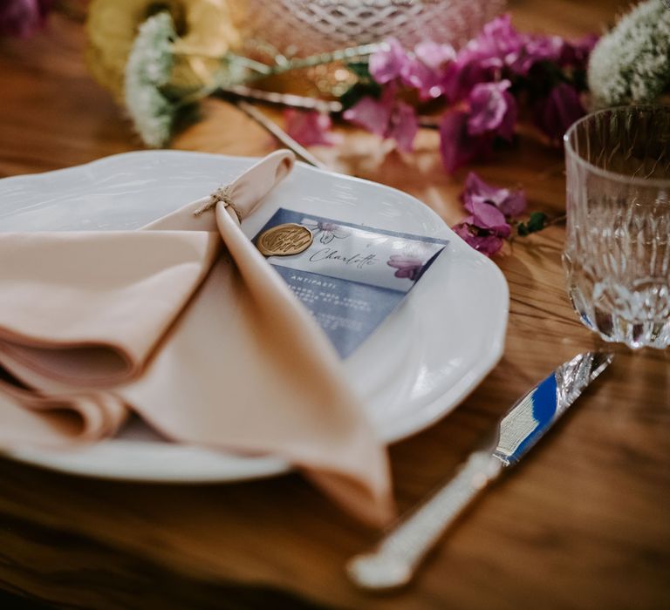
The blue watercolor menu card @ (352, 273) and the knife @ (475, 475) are 13cm apart.
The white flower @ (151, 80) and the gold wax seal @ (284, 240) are 24cm apart.
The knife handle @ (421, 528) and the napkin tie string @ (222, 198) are 22cm apart.
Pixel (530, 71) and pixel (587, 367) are 29cm apart.
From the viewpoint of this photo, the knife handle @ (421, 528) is 47cm away.
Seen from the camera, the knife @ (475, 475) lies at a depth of 49cm.
